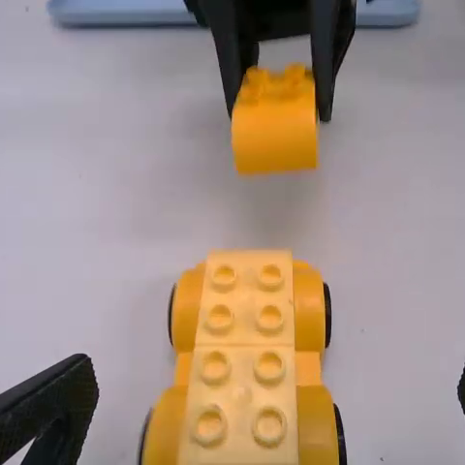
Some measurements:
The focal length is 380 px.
[INFO] TCP correction for the curved yellow block @ (274, 110): left by 0.1 in, up by 2.1 in
[INFO] the curved yellow block @ (274, 110) depth along approach from the gripper tips: 3.2 in
